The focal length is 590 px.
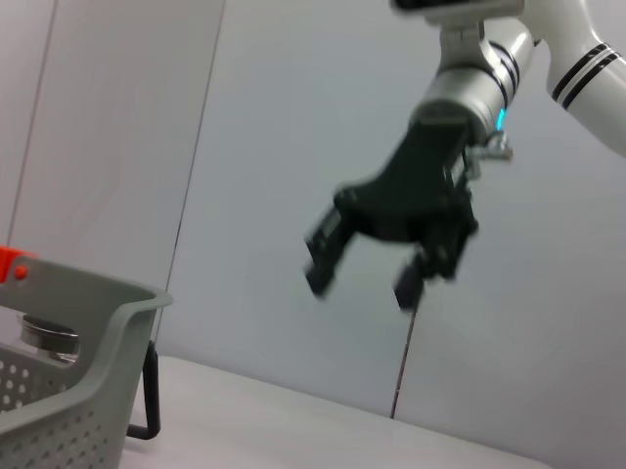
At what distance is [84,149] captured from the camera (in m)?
0.87

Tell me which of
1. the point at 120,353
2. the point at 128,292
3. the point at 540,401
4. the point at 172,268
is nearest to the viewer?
the point at 120,353

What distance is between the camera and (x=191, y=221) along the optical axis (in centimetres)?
92.1

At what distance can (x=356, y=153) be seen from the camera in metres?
0.87

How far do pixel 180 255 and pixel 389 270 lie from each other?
32.3cm

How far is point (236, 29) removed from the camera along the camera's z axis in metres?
0.92

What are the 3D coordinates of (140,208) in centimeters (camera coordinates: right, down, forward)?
(-25.4, -4.6, 91.3)

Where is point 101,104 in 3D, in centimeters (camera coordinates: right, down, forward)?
(-29.5, -19.4, 86.4)

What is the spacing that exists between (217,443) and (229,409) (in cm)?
10.5

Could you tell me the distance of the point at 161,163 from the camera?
90.7 centimetres

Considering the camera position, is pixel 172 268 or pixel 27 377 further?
pixel 172 268

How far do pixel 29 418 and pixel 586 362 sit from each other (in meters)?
0.75

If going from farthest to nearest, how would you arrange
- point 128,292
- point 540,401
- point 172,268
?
point 172,268, point 540,401, point 128,292

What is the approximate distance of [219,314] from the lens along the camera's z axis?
906 mm

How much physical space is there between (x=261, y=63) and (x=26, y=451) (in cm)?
75.2

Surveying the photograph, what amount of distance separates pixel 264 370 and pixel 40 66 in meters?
0.53

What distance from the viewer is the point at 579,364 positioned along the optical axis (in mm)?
800

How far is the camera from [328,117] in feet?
2.88

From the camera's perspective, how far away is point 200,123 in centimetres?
92.1

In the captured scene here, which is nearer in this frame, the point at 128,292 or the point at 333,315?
the point at 128,292

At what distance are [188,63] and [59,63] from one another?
0.592 ft

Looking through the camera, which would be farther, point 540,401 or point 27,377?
point 540,401

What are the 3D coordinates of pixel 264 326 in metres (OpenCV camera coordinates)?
(-0.063, 0.132, 0.888)
